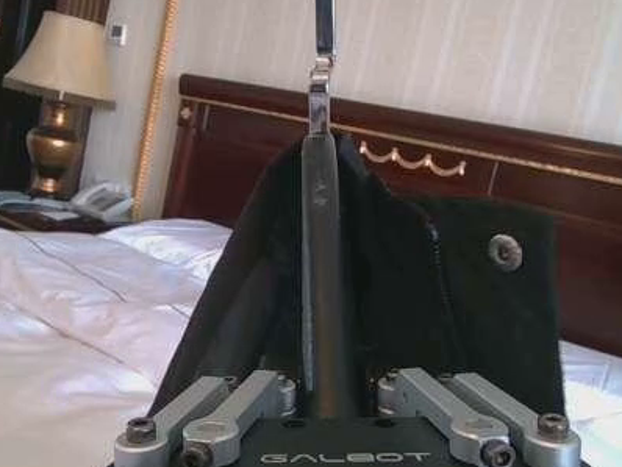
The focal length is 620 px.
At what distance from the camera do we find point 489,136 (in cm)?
175.9

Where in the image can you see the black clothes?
[447,280]

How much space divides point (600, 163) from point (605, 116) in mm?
145

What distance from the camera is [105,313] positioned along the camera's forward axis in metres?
1.161

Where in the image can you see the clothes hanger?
(322, 217)

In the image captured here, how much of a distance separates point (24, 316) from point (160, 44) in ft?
5.221

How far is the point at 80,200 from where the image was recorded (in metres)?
2.322

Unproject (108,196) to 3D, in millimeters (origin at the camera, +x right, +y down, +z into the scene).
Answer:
(-783, -145, 2361)

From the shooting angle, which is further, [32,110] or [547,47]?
[32,110]

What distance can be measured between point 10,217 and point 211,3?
3.578 feet

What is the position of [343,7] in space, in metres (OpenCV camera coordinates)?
(0.107, -0.761, 2.058)

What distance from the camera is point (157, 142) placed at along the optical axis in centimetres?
250.3

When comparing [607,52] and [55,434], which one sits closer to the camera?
[55,434]

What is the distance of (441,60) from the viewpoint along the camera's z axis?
188.7cm

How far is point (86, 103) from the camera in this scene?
2.446m

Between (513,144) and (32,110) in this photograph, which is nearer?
(513,144)

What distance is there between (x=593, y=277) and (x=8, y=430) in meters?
1.416

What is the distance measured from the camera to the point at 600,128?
1.669 m

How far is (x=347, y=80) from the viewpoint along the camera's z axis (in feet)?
6.720
